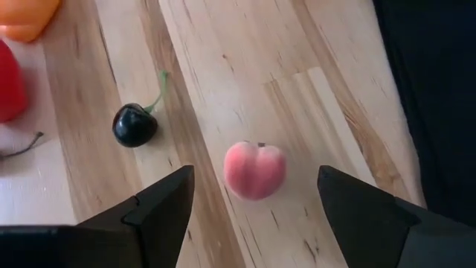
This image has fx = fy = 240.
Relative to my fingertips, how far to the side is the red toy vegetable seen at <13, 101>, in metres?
My estimate is 0.146 m left.
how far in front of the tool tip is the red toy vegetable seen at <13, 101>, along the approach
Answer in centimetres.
Close to 4.5 cm.
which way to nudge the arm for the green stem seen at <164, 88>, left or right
I'm going with left.
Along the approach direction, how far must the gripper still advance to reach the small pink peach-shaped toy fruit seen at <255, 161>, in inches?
0.5 in in the pointing direction.
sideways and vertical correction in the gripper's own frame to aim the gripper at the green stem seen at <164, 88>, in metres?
Move the gripper 0.059 m left and 0.031 m up.
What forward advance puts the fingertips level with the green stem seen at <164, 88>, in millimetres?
Around 62 mm to go.
